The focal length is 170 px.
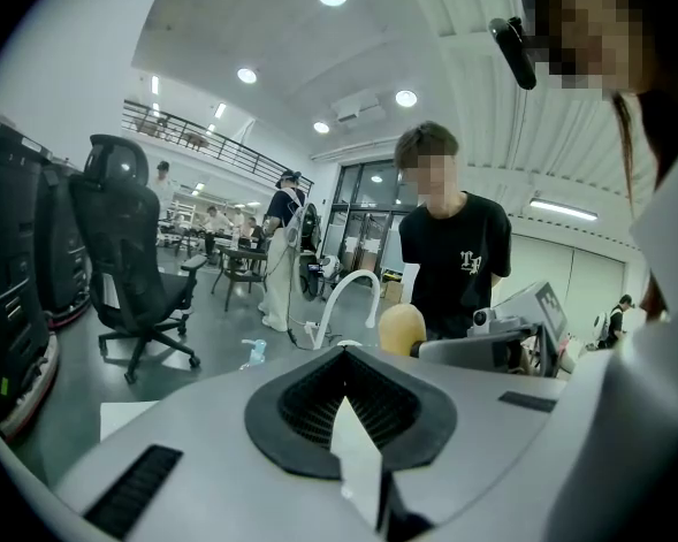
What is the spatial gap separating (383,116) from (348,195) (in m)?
2.843

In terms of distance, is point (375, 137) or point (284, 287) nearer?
point (284, 287)

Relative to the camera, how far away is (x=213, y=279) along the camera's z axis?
244.7 cm

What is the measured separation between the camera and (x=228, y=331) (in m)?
1.314

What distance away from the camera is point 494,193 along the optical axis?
7.772 ft

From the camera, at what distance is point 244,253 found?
5.364 feet

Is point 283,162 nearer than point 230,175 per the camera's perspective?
No

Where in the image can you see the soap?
(400, 329)

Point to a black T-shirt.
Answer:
[454,256]

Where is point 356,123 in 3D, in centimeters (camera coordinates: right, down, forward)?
(53.2, -461.1, 439.5)

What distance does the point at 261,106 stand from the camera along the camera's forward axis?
12.651ft

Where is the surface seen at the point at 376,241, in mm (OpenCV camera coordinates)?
(1172, -920, 5229)

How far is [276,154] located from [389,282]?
5.701 metres

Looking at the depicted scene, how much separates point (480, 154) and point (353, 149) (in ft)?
14.790

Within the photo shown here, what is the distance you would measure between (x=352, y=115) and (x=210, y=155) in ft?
13.869

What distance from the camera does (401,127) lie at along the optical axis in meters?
3.973

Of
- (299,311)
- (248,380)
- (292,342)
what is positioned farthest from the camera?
(299,311)

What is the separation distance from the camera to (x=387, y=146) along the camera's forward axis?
454.5 centimetres

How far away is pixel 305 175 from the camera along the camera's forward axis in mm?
6303
